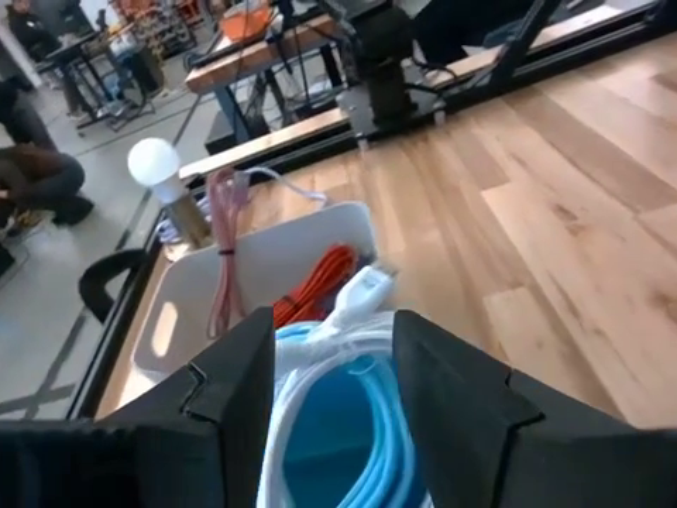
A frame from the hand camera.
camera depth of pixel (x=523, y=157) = 0.509 meters
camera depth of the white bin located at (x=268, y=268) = 0.423 meters
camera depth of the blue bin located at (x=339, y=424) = 0.276 meters
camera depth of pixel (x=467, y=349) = 0.085 meters
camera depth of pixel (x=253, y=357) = 0.078 meters
